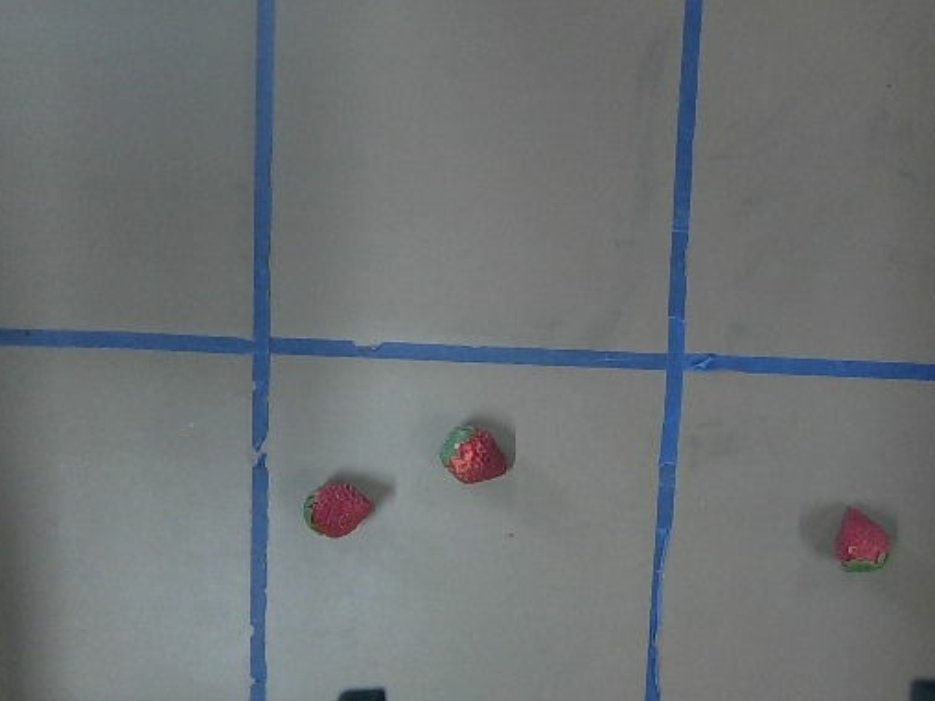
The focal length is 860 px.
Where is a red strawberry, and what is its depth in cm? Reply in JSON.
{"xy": [337, 508], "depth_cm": 48.4}
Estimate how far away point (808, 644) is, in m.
0.521
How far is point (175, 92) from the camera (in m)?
0.486
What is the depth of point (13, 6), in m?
0.481
